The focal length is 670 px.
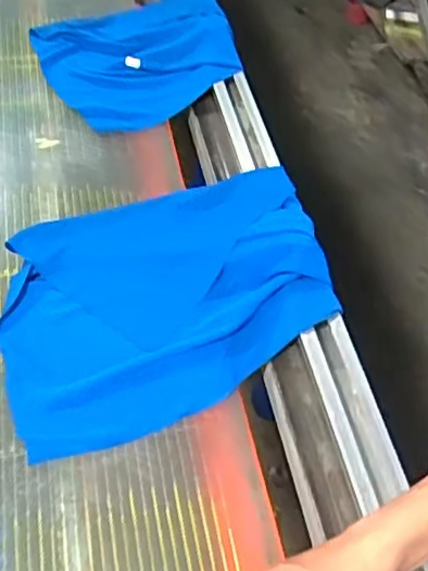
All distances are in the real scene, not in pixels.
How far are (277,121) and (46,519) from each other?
160.4cm

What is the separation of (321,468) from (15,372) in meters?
0.309

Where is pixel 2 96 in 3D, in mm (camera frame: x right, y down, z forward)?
(-292, -262, 898)

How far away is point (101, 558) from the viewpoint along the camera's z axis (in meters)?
0.583

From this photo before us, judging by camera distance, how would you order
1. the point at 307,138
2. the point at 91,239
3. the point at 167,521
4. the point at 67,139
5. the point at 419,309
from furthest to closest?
1. the point at 307,138
2. the point at 419,309
3. the point at 67,139
4. the point at 91,239
5. the point at 167,521

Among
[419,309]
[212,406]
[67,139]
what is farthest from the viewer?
[419,309]

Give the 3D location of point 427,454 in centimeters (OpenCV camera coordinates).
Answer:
(49.1, 38.6, 159.9)

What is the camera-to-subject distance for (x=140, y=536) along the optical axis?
59.5cm

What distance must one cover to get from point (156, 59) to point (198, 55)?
0.060m

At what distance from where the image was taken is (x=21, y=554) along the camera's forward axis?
1.903 ft

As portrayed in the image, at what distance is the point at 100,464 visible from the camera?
625 millimetres

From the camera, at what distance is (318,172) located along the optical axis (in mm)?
1935

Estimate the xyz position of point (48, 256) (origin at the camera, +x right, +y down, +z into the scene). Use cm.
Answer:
(-18.2, -3.2, 73.0)

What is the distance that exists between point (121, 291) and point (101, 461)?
184 millimetres

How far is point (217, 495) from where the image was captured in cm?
62.0

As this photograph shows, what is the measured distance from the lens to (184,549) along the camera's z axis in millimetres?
592

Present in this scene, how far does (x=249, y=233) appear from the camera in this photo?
73.9cm

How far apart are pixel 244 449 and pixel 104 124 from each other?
464 millimetres

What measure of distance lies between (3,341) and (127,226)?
185 mm

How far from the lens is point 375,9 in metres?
2.182

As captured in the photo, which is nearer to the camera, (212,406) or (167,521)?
(167,521)

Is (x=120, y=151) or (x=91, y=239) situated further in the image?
(x=120, y=151)

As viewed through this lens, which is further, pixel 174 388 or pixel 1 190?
pixel 1 190
